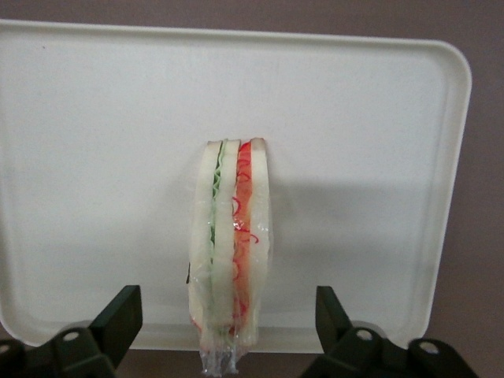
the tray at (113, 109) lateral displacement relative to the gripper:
96 millimeters left.
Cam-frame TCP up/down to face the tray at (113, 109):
Up.
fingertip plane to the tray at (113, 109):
90 millimeters.
